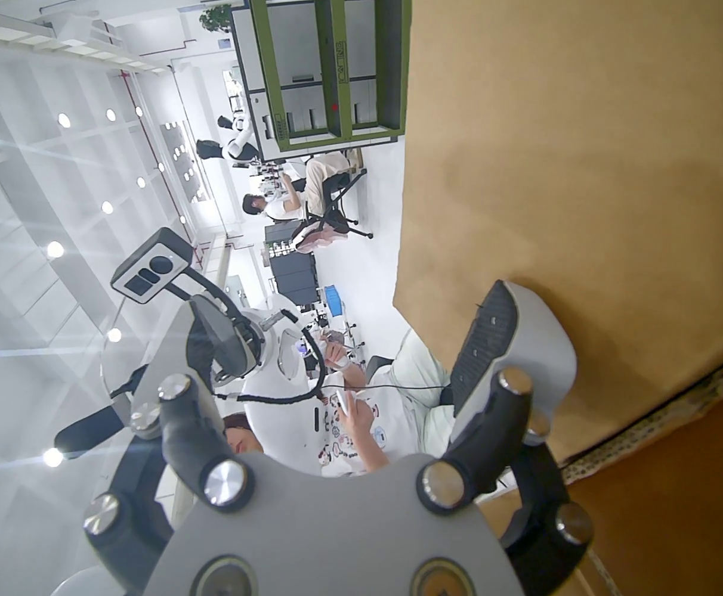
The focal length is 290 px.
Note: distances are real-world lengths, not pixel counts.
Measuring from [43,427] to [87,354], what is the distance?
42.01 inches

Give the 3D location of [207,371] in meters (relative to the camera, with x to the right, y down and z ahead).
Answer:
(-0.054, 0.025, 0.095)

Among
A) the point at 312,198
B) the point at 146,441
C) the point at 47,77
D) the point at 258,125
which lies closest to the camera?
the point at 146,441

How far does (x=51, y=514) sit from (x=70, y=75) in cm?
555.2

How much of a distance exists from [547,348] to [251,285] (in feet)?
18.830

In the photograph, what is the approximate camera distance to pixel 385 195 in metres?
2.085

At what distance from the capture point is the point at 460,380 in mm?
94

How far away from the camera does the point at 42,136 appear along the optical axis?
119.18 inches

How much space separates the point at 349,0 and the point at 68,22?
4509 mm

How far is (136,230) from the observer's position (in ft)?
14.876

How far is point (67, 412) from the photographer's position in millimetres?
3093

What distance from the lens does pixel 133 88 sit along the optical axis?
4.385m

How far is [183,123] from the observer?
15.680 ft

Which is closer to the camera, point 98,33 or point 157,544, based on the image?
point 157,544

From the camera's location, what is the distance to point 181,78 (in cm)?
438.0

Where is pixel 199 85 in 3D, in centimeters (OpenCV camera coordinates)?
(-282.1, -369.1, 446.3)

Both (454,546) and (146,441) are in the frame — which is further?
(146,441)

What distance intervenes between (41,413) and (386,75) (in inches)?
185.77

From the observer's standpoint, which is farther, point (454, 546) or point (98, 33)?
point (98, 33)

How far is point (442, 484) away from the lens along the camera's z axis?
0.057 meters

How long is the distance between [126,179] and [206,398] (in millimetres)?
6245

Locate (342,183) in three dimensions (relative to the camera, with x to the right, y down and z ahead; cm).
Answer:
(-17.8, -97.5, 236.7)

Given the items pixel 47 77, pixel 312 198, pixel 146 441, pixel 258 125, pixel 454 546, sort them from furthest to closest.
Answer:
pixel 47 77 > pixel 312 198 > pixel 258 125 > pixel 146 441 > pixel 454 546
